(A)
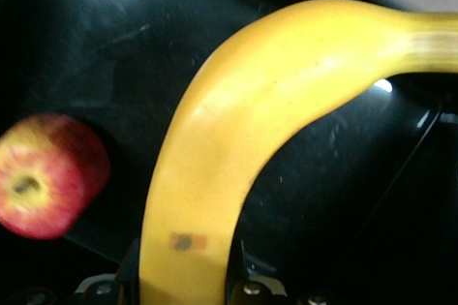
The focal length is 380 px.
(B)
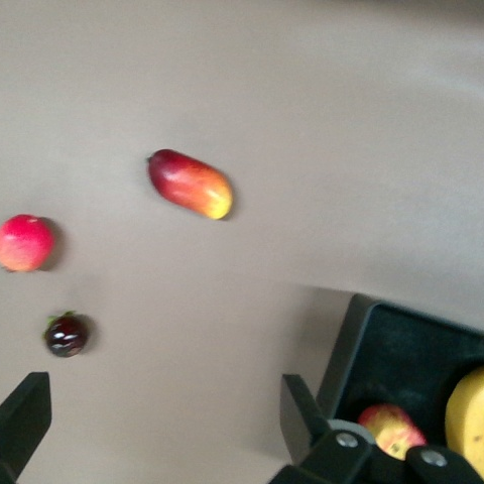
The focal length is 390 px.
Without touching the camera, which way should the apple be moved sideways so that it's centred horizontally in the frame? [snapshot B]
left
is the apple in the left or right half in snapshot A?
left
